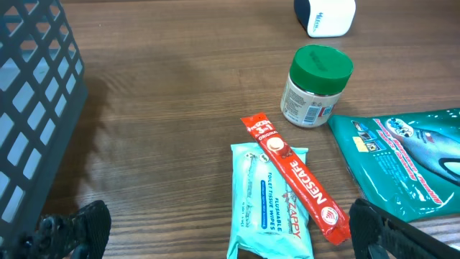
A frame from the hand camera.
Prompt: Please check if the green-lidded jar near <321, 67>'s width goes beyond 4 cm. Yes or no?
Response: yes

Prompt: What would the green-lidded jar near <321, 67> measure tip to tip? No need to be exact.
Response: 10 cm

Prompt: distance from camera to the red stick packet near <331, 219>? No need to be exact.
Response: 20 cm

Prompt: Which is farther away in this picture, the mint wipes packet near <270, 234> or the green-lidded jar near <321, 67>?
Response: the green-lidded jar

